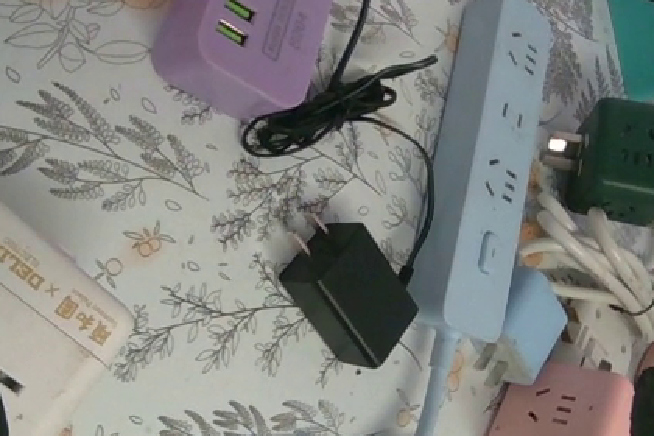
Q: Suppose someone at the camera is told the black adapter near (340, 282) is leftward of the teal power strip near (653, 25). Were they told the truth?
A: yes
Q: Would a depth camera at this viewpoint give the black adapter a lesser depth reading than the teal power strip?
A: yes
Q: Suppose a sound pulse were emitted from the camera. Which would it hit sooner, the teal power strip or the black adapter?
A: the black adapter
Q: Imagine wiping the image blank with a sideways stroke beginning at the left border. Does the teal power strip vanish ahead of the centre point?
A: no
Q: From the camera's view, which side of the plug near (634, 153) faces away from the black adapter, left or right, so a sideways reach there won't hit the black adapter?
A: right
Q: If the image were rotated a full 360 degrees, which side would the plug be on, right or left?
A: right
